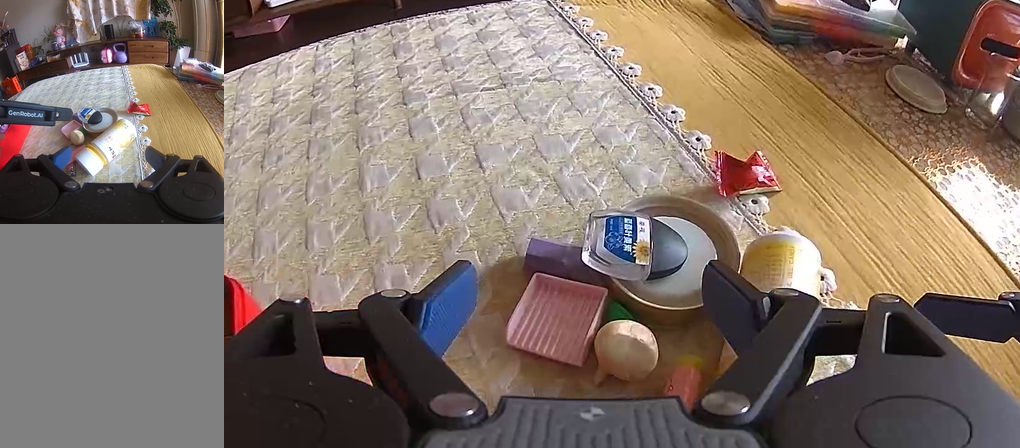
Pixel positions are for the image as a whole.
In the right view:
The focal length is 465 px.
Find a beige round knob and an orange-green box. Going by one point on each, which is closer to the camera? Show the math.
Beige round knob: at (626, 348), depth: about 19.9 cm
Orange-green box: at (979, 35), depth: about 38.2 cm
Comparison: 19.9 < 38.2
Closer: beige round knob
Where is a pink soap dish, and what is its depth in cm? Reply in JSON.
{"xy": [555, 326], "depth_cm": 22.3}
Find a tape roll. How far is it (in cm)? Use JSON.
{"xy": [718, 240], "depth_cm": 25.0}
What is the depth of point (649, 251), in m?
0.224
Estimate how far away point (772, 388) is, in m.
0.061
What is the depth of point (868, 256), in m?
0.267
